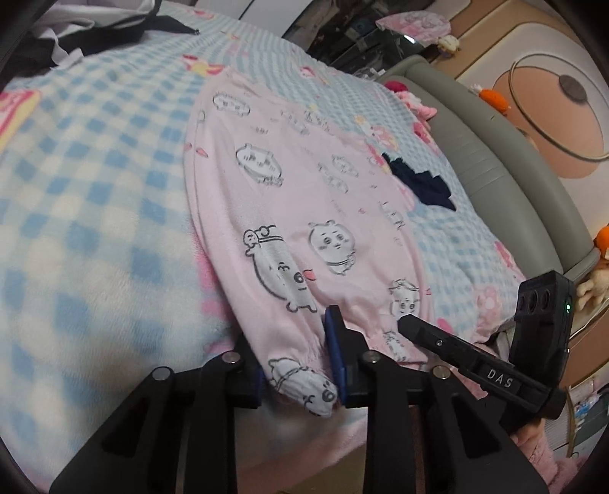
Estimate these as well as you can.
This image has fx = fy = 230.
**what depth is the pink garment at x=305, y=213 at
Give it in centimetres.**
16.1cm

**what depth is the spot at pixel x=349, y=240 at
Give it in centimetres.**
17.4cm

**what depth is the spot at pixel x=176, y=84 at
Give it in centimetres.**
17.1cm

